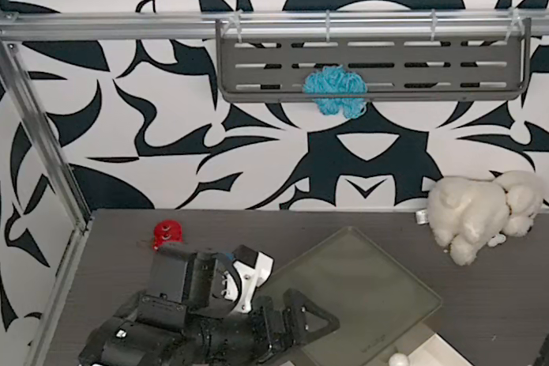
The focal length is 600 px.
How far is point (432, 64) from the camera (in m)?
1.022
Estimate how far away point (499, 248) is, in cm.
117.0
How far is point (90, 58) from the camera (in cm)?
100.5
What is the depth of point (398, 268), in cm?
87.1
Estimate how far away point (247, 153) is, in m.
1.149
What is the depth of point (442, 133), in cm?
113.0
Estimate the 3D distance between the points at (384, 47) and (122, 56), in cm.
43.6
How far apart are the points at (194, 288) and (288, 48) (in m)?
0.523
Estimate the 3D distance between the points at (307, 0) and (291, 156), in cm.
30.6
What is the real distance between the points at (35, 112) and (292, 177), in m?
0.472
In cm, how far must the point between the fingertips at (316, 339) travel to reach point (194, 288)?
19.3
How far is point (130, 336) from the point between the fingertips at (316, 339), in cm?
25.5
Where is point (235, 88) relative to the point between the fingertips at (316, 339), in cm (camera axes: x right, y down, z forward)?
-13.8, -37.6, 21.9
